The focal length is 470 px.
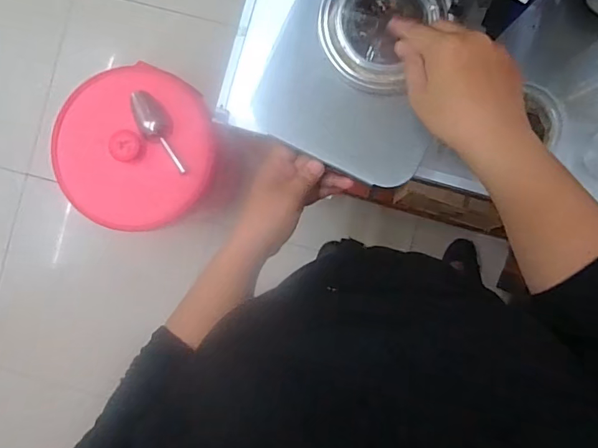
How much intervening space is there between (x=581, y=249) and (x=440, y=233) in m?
0.999

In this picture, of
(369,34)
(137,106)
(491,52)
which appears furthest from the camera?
(137,106)

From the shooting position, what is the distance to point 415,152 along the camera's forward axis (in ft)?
1.433

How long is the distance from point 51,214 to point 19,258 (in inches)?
6.31

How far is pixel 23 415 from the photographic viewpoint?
4.860 ft

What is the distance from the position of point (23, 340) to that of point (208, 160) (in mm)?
977

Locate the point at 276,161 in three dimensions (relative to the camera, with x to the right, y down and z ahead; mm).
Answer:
(-21, -60, 450)

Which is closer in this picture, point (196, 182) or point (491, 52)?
point (491, 52)

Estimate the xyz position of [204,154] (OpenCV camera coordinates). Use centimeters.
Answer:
(-19.2, -14.4, 96.2)

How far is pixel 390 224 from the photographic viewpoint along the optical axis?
1327mm

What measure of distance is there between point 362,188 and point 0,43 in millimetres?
1218

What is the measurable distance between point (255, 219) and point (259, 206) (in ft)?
0.043

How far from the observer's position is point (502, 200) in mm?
355

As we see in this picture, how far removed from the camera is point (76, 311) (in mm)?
1548

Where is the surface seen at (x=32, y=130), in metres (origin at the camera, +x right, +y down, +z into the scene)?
(-0.818, -0.289, 1.462)

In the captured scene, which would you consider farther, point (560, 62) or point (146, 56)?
point (146, 56)

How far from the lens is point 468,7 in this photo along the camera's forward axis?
42.3cm

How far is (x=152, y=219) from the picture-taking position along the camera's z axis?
0.976 metres

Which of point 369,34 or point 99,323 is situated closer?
point 369,34

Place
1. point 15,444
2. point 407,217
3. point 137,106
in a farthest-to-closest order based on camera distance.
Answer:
point 15,444
point 407,217
point 137,106

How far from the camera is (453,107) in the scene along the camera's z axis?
13.72 inches

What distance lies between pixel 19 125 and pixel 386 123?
140.8 centimetres

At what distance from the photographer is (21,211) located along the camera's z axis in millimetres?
1467
